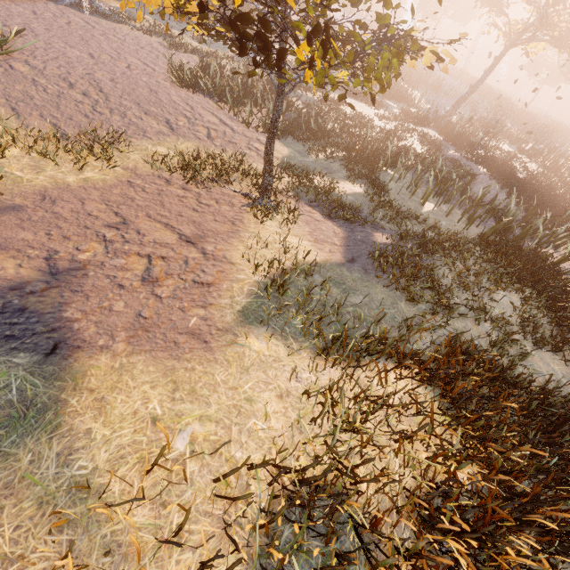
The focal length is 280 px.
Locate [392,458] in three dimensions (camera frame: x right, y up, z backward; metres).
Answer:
(1.15, -1.86, -3.06)

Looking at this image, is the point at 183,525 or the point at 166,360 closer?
the point at 183,525

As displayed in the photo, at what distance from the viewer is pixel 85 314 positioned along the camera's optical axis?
3457mm

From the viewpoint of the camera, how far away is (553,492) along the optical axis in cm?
384

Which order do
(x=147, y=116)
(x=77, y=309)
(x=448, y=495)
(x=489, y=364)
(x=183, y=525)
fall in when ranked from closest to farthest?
(x=183, y=525) < (x=448, y=495) < (x=77, y=309) < (x=489, y=364) < (x=147, y=116)

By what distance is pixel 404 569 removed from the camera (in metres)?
2.37

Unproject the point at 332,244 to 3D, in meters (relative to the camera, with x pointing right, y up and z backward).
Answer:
(1.11, 0.94, -6.64)

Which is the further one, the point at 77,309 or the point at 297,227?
the point at 297,227

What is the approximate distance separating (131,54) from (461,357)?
16397 mm

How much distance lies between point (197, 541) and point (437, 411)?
318 cm

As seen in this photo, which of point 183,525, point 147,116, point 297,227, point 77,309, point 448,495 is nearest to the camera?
point 183,525

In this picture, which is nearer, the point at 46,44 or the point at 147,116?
the point at 147,116

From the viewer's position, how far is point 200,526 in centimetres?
205

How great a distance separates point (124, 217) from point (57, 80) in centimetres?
676

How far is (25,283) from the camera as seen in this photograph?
3596 mm

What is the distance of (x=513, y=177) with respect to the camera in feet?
58.4

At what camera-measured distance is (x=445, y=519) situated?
257 cm

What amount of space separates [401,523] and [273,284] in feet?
11.1

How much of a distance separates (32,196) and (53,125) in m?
3.58

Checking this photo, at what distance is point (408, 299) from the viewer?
5539 millimetres

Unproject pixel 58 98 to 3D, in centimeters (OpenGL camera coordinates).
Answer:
(-636, 524, -800)

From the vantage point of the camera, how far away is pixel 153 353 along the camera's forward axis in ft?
10.7

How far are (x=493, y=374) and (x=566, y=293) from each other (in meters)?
7.02
